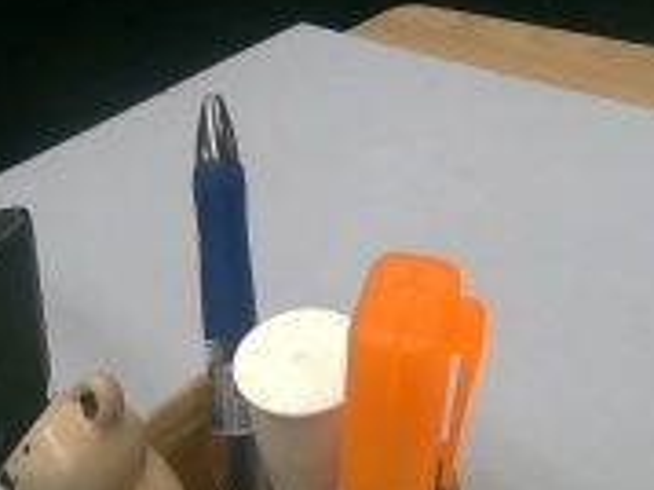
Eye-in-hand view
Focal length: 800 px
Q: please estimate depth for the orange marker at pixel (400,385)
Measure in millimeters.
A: 119 mm.
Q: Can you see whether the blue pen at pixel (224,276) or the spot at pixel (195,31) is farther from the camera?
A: The spot at pixel (195,31).
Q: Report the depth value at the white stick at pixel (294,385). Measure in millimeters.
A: 149 mm.
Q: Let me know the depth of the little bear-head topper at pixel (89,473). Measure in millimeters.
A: 146 mm.
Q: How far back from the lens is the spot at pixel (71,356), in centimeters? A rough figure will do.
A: 33 cm.
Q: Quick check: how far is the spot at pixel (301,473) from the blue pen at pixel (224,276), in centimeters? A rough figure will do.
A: 5 cm.
